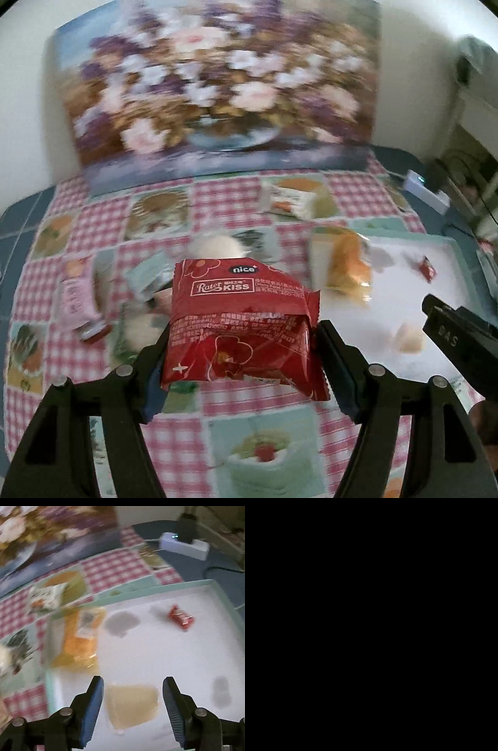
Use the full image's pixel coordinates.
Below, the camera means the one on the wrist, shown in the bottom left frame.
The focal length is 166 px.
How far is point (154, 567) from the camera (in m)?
0.325
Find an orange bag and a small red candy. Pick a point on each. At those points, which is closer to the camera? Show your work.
Orange bag: pixel (79, 640), depth ≈ 20.0 cm
Small red candy: pixel (180, 616), depth ≈ 24.2 cm
Depths: 20.0 < 24.2
Closer to the camera: orange bag
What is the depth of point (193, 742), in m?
0.060
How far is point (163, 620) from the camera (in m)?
0.258
